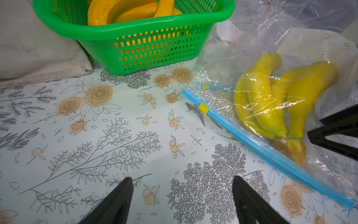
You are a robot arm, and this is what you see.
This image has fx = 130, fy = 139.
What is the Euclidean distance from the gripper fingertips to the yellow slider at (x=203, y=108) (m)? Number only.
0.114
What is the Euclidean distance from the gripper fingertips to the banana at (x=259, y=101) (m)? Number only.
0.148
